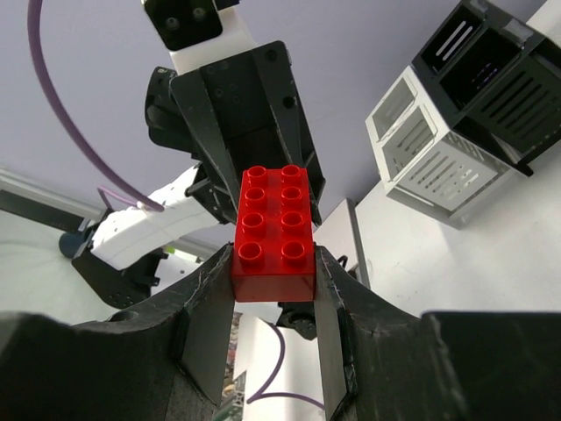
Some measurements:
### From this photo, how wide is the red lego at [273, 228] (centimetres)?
3.1 cm

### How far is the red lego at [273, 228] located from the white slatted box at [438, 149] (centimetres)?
31.3 cm

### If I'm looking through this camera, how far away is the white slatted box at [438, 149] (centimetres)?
38.8 cm

